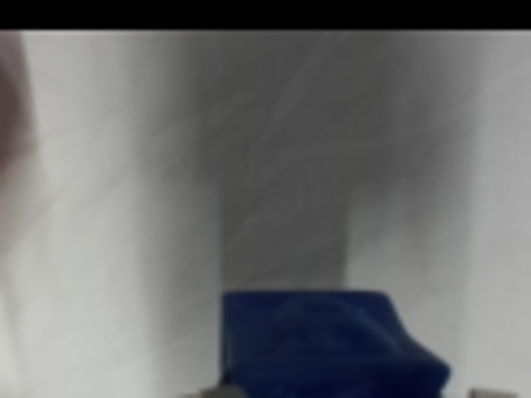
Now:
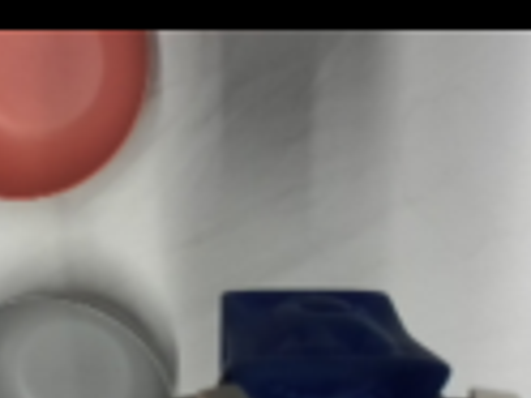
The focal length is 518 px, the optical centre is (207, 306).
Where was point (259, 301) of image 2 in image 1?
on the gripper
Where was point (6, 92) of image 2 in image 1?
out of view
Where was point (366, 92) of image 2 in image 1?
[362, 129]
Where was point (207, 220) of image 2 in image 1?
[128, 333]
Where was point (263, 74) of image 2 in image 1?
[195, 110]
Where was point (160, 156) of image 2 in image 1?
[47, 241]
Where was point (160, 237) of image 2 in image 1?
[60, 360]
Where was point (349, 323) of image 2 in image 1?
on the gripper
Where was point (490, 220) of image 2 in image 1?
out of view
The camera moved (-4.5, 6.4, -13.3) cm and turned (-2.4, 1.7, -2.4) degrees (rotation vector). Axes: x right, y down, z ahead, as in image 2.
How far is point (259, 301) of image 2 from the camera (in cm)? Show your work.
Same point in image 1: it moves with the camera, so can't triangulate
Estimated depth ≈ 15.3 cm
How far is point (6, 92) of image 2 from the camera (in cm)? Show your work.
Same point in image 1: out of view, so can't triangulate
Estimated depth ≈ 35.5 cm
